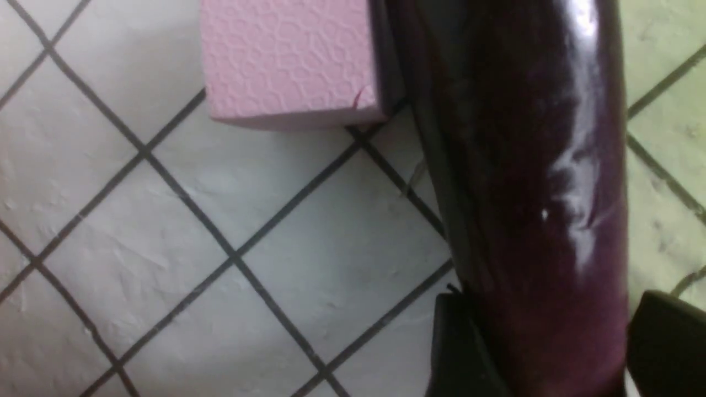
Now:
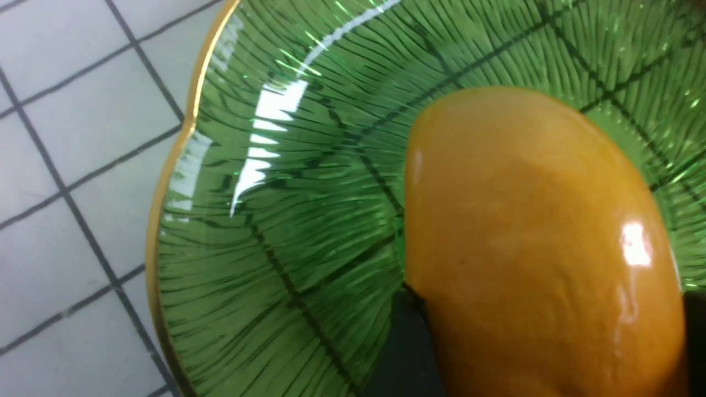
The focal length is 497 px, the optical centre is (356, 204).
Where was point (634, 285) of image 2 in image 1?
moved
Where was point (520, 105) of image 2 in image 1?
out of view
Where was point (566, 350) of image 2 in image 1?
moved
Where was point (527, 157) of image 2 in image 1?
out of view
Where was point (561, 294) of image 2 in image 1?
moved
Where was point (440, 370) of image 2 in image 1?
on the gripper
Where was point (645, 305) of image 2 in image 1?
moved
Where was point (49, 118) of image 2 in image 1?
out of view
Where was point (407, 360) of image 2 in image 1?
on the gripper
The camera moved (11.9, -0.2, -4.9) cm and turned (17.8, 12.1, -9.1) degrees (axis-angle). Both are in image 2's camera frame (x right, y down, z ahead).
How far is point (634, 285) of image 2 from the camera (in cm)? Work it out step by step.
Same point in image 1: it moved, so can't triangulate
Estimated depth ~ 9.0 cm
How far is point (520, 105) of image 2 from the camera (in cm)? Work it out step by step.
Same point in image 1: out of view, so can't triangulate
Estimated depth ~ 10.9 cm
